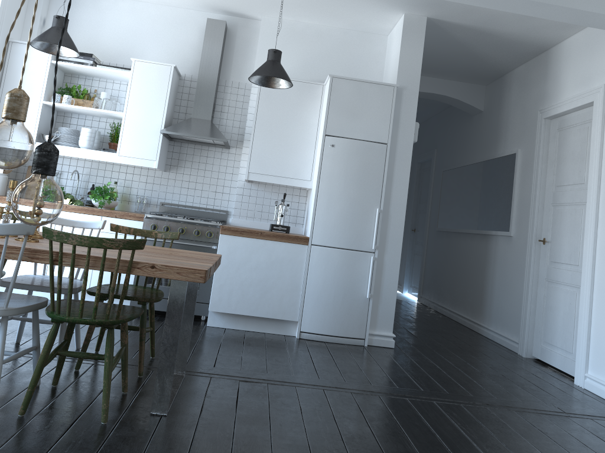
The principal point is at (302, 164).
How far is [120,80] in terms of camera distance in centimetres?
542

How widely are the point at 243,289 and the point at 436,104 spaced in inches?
193

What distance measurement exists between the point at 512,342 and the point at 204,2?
4684mm

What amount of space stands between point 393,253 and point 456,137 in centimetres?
351

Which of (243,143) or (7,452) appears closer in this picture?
(7,452)

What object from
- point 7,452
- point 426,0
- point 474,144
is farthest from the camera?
point 474,144

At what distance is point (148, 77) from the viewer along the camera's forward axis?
5095 mm

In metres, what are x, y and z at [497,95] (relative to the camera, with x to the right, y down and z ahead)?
(2.43, -0.86, 6.48)

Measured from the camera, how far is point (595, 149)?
4.35 metres

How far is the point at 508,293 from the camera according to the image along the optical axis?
5498mm

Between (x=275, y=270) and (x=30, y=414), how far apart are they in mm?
2469

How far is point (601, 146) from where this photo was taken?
429 cm

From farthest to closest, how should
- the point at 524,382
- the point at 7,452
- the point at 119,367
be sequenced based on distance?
the point at 524,382, the point at 119,367, the point at 7,452

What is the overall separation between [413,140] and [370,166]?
513 mm

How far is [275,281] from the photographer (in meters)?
4.55

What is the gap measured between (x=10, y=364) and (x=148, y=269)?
1231 millimetres

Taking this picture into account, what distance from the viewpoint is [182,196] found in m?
5.38

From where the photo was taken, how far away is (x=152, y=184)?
5364 mm

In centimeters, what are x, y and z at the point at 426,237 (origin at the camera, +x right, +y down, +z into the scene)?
(198, 117, 833)

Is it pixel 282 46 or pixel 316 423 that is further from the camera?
pixel 282 46

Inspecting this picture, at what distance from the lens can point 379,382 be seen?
11.5 ft

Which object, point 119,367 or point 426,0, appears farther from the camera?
point 426,0

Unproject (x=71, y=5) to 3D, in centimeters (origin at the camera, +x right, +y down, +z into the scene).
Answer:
(-243, -169, 549)
